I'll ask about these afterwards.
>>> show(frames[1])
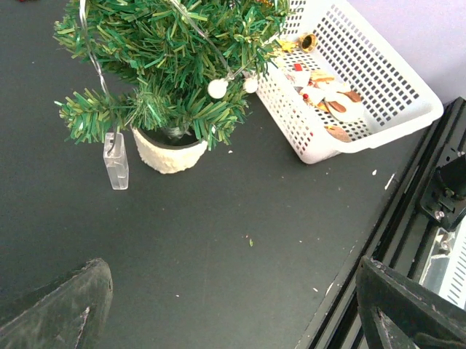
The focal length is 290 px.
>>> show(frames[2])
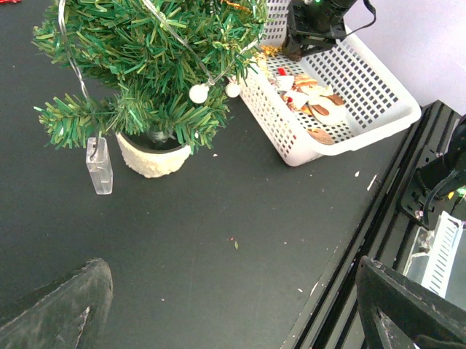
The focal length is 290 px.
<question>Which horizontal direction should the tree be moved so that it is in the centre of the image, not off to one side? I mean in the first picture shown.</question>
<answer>right</answer>
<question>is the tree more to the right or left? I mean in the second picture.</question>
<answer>left</answer>
